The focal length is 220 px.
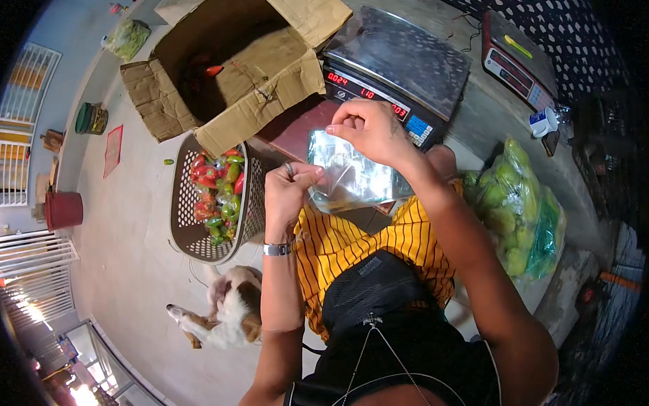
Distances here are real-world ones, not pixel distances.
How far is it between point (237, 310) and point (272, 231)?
0.63 metres

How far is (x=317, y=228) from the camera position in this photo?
50.4 cm

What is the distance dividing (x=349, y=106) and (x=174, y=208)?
2.237 feet

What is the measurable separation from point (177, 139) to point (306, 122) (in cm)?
90.8

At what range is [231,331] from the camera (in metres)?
0.69

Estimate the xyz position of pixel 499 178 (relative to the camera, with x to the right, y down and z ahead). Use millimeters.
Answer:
(553, -73, 514)

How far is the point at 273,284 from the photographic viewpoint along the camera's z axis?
0.36 m

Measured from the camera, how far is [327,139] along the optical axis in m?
0.54

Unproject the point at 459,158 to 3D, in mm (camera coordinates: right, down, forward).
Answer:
(638, -206, 868)

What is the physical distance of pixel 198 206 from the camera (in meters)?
0.73

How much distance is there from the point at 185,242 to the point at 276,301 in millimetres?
513

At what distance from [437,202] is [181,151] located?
75.4 cm

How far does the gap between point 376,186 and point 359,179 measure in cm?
4.6

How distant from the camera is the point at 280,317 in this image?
351mm

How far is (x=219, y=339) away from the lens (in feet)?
2.12

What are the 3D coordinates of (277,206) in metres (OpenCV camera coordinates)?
(-0.074, 0.006, 0.338)

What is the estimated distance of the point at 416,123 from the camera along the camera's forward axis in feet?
1.52

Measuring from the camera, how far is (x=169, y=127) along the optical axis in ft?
1.15
